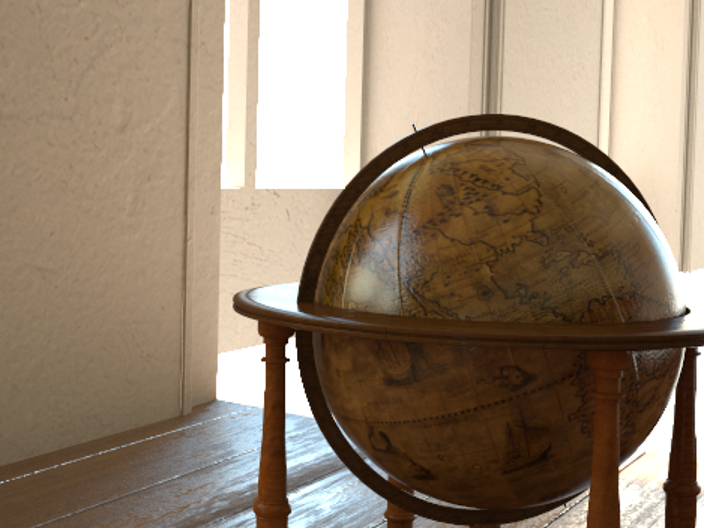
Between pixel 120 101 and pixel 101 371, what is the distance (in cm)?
128

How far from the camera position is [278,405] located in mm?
3128

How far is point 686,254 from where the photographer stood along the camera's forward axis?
18289 millimetres

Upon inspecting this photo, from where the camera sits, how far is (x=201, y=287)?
717 centimetres

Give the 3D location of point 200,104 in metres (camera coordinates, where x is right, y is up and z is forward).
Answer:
(-0.81, 0.85, 7.05)

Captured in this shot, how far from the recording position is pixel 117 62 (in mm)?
6194

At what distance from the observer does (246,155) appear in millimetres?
9353

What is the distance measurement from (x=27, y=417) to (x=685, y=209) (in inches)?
547

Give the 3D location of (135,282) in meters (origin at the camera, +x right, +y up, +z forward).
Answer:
(-1.05, -0.09, 6.43)

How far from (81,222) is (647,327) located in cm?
368

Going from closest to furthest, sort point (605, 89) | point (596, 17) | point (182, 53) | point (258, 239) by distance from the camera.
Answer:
point (182, 53)
point (258, 239)
point (596, 17)
point (605, 89)

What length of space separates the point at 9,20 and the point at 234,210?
12.7 feet

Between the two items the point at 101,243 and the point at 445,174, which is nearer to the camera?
the point at 445,174

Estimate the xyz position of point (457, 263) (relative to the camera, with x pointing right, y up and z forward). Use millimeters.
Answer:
(225, 2, 2909)

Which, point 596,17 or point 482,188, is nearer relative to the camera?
point 482,188

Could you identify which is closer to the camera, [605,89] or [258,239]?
[258,239]

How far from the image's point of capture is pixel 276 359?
10.2 feet

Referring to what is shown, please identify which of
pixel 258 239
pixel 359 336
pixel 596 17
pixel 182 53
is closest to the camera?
pixel 359 336

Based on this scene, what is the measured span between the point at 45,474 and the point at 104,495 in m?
0.43

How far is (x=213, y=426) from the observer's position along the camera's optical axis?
661 centimetres

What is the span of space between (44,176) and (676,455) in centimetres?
323

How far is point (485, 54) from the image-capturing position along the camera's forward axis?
35.9ft

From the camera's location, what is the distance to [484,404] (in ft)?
9.53
